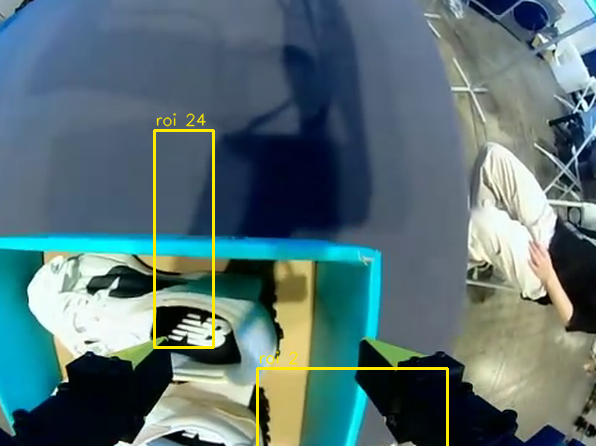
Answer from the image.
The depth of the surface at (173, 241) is 135 mm.
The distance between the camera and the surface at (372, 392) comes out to 84 mm.
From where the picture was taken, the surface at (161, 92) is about 268 mm away.
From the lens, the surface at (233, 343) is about 216 mm away.
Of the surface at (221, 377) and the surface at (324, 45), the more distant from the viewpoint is the surface at (324, 45).
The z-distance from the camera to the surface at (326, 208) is 296 mm.
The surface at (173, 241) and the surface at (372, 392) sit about 125 mm from each other.
